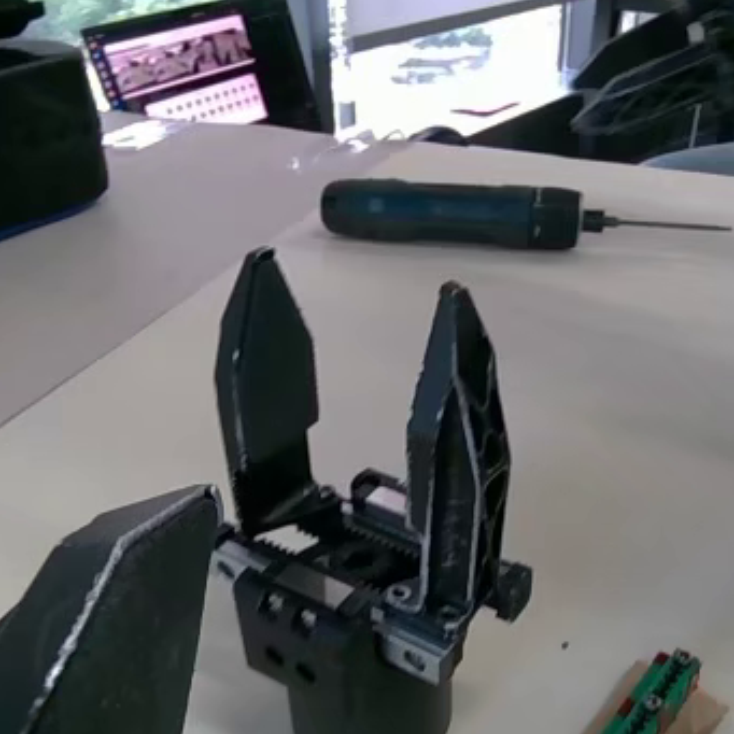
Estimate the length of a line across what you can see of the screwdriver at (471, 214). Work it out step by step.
Physical size ≈ 27.1 cm
Endpoints: (321, 207), (727, 227)
Apparent size = √((727 − 321)² + (227 − 207)²) = 406 px
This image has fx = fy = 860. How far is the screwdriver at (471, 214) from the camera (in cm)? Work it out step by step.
Distance from the camera = focal length × physical size ÷ apparent size = 860 × 27.1 ÷ 406 = 57.4 cm
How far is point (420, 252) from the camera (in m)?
0.529
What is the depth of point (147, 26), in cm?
91.4
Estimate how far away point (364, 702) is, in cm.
20.9
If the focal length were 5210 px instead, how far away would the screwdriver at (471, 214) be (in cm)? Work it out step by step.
Distance from the camera = focal length × physical size ÷ apparent size = 5210 × 27.1 ÷ 406 = 347.8 cm
